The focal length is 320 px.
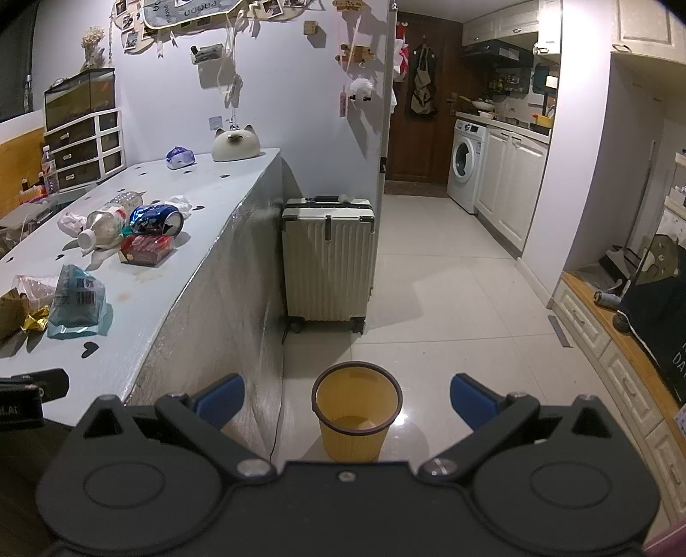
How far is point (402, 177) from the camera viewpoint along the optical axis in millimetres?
3291

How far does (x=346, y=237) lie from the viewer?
3.799 feet

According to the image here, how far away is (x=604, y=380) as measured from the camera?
3.729 ft

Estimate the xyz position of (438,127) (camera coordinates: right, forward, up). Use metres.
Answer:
(0.936, 2.945, 1.810)

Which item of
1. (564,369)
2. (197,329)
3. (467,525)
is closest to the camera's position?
(467,525)

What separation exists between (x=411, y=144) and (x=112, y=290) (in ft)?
10.829

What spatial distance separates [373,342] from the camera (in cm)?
138.7

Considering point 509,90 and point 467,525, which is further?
point 509,90

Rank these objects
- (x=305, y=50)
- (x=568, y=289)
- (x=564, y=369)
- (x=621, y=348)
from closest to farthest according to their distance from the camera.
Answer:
(x=305, y=50) < (x=621, y=348) < (x=564, y=369) < (x=568, y=289)

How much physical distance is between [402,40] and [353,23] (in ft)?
6.773

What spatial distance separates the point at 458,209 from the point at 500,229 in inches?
28.12

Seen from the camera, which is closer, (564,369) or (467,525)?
(467,525)

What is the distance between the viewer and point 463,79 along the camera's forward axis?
8.629 ft

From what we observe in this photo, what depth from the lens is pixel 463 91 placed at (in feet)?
8.894

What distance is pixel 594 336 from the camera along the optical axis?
4.037 feet

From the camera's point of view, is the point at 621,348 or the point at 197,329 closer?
the point at 197,329

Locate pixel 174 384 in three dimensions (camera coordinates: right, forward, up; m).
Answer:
(-0.206, 0.324, -0.102)

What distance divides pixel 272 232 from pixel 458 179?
94.81 inches

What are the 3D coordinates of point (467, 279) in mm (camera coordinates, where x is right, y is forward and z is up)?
(708, 1833, 110)

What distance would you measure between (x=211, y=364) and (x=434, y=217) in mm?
2493

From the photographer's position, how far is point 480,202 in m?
2.517

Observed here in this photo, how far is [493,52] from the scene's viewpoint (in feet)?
6.373

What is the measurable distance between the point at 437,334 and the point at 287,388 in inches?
28.42
